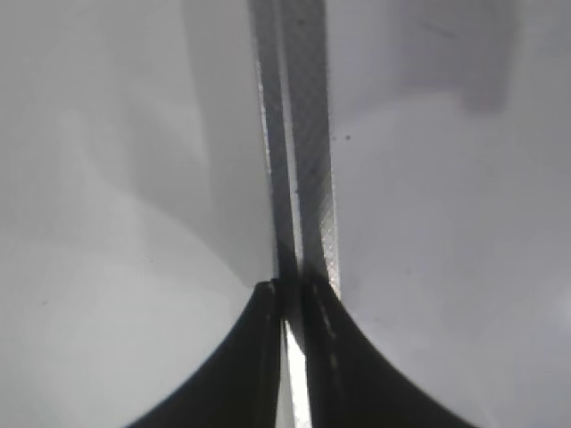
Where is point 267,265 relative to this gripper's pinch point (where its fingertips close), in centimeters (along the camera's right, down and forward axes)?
(-0.8, -1.7, 0.2)

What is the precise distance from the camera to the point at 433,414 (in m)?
0.06

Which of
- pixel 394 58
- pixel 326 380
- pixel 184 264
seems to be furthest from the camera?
pixel 184 264

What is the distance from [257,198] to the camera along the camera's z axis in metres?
0.11

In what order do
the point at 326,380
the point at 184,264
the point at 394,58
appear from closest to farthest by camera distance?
1. the point at 326,380
2. the point at 394,58
3. the point at 184,264

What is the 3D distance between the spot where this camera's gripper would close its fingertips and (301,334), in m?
0.008

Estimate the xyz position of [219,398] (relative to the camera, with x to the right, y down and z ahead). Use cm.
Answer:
(-1.0, 3.1, 6.8)

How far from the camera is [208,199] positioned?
0.379 ft

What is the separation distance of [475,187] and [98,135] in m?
0.10

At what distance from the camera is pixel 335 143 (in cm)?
10.8

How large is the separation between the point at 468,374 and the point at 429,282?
37 mm

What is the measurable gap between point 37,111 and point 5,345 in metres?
0.07

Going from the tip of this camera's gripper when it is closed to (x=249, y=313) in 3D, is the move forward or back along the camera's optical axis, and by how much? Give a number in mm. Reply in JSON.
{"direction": "back", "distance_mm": 22}

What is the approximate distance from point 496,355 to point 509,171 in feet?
0.19

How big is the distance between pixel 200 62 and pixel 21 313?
0.287ft

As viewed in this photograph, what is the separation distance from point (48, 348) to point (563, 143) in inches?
6.05

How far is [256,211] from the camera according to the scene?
115 millimetres

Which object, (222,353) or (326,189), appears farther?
(326,189)

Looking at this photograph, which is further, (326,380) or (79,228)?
(79,228)

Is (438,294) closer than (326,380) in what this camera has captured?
No

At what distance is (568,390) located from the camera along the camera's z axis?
14.5cm

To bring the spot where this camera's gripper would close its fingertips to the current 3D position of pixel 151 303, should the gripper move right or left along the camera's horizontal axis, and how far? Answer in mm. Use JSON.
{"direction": "left", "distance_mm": 41}

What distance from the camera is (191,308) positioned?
128 millimetres

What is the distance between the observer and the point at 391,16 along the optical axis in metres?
0.10

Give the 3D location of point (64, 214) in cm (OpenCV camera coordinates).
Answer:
(-5.8, 0.4, 11.7)

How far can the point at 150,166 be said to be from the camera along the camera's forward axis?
4.48 inches

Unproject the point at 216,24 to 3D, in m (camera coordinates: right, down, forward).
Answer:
(-0.016, -0.040, 0.101)
